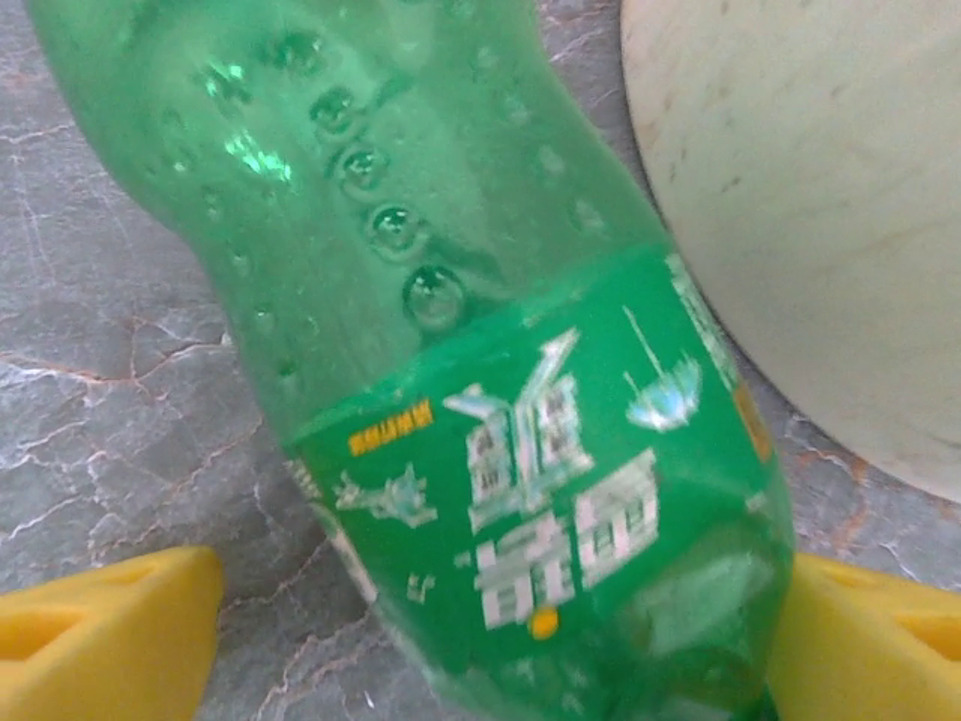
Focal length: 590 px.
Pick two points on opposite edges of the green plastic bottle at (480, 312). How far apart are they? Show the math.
Actual size ~ 5.3 cm
Edges: (278, 434), (652, 210)
Size in pixels = sqrt((652 - 278)**2 + (434 - 210)**2) = 436 px
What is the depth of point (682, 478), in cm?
6.4
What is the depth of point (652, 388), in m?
0.064
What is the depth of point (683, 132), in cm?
11.7
